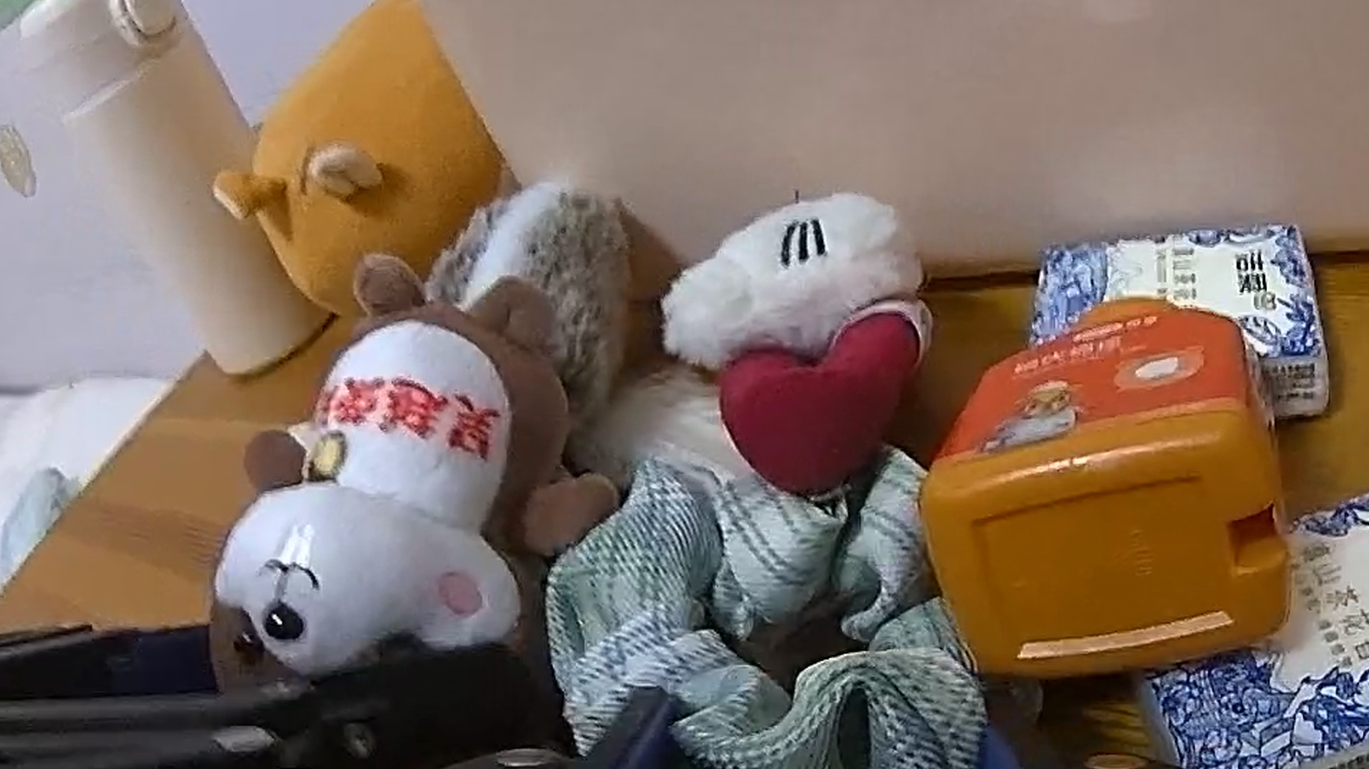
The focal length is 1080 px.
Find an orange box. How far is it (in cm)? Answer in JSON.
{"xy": [1104, 511], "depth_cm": 14.6}
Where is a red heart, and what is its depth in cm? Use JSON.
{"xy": [815, 412], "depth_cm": 17.2}
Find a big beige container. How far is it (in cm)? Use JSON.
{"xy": [975, 36], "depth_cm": 21.6}
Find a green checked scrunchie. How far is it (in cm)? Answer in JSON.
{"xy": [788, 627], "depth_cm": 17.4}
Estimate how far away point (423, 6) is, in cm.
25.1
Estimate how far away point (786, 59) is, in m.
0.234
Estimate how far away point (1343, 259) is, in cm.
24.6
